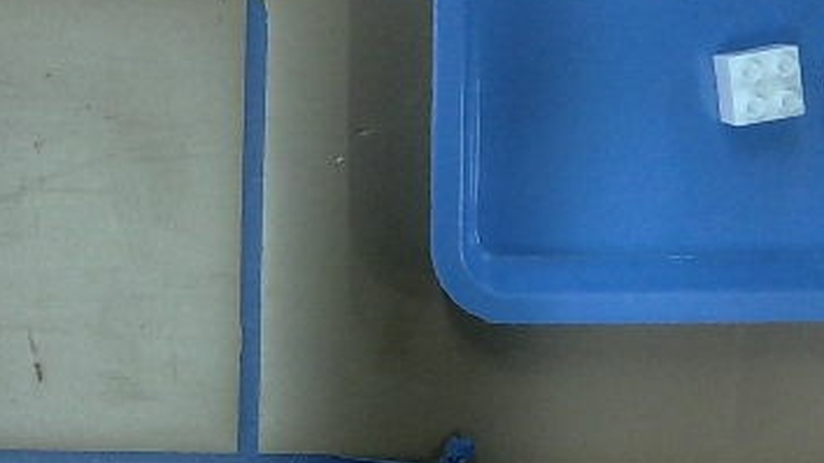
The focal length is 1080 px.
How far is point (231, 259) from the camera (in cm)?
51.9
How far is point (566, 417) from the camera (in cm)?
53.4
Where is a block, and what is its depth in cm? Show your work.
Pixel: (757, 82)
Edge pixels: (717, 91), (799, 79)
Size in the image = √((799 - 717)² + (91 - 79)²) = 83 px
True size ≈ 3.7 cm
Depth = focal length · true size / size in the image = 1080 · 3.7 / 83 = 48.1 cm
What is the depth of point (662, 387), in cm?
53.3
